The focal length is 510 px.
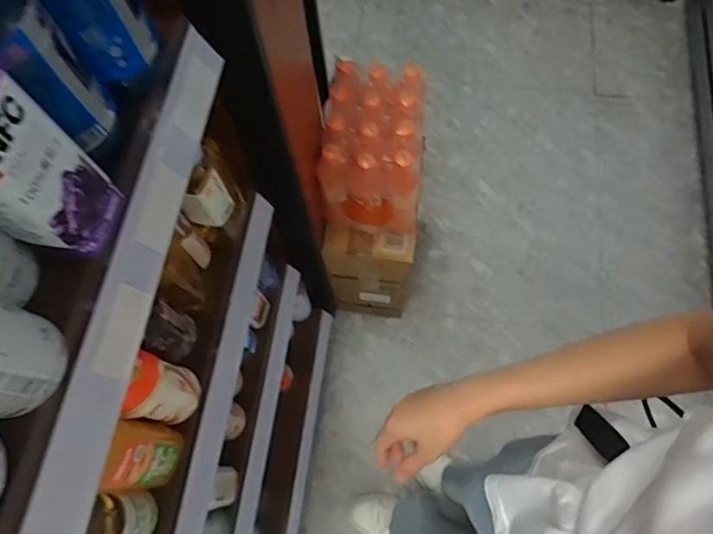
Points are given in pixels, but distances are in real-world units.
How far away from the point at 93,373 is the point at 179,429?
294mm

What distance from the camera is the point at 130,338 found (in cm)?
37.2

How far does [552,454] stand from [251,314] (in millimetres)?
543

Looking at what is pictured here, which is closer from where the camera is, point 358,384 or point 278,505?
point 278,505

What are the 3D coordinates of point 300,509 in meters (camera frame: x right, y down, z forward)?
(-0.137, 0.594, 1.255)

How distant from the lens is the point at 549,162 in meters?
1.685

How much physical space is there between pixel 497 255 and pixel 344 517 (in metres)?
0.853

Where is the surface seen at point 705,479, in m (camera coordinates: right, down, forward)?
(0.159, 0.097, 0.233)

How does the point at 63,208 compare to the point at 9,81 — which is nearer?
the point at 9,81

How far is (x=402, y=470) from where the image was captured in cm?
53.1

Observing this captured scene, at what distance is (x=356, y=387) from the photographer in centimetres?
142.4

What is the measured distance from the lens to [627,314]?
1.504 m

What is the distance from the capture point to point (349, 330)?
1477 mm

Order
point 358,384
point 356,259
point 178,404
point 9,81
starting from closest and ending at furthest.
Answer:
point 9,81 → point 178,404 → point 356,259 → point 358,384

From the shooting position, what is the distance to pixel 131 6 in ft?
1.185

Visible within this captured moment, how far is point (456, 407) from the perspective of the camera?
496mm

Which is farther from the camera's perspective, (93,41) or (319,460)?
(319,460)

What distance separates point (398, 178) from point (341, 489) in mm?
862

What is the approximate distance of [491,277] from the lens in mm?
1521

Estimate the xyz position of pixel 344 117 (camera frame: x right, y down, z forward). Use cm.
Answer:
(-2.0, -26.0, 89.2)

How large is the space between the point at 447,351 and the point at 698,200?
93.7cm

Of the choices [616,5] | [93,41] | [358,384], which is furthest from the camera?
[616,5]

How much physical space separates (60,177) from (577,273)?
1.465 metres
